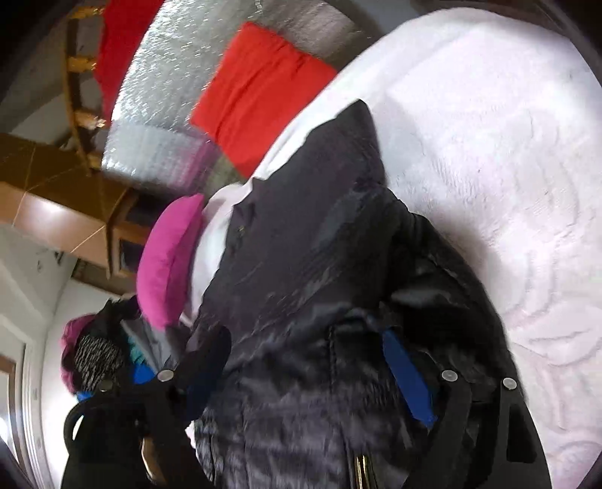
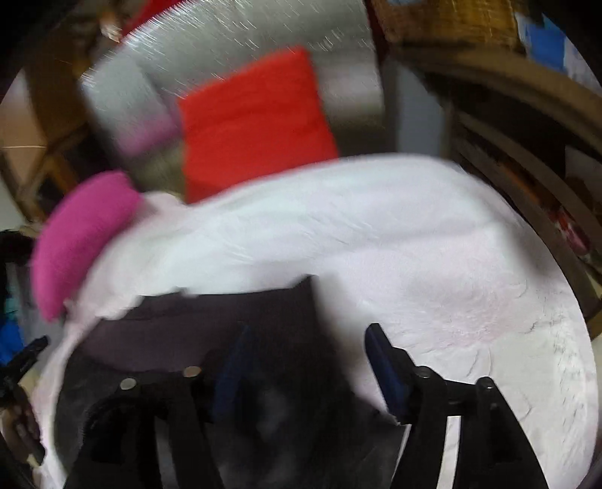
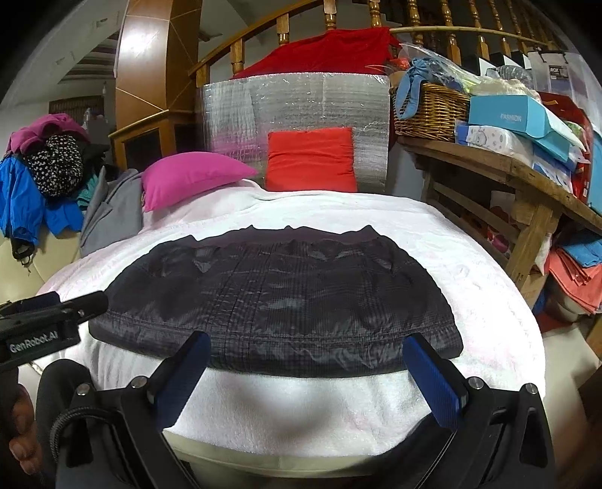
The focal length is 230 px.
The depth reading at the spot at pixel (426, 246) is 0.48 meters.
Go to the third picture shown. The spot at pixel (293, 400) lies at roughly 0.20 meters from the camera.
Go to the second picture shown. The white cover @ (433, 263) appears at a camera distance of 0.25 meters.
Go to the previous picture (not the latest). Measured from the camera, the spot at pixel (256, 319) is 0.22 meters away.
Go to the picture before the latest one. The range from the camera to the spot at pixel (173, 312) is 0.26 meters.
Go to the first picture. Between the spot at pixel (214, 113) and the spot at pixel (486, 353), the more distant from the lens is the spot at pixel (214, 113).
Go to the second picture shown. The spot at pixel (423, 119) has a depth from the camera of 0.60 meters.
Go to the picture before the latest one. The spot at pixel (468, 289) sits 0.21 meters from the camera.
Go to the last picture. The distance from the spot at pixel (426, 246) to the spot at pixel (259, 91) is 1.06 meters.
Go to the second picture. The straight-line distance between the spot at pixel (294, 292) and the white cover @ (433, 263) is 0.17 meters.
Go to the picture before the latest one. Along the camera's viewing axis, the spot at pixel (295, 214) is 0.36 meters out.
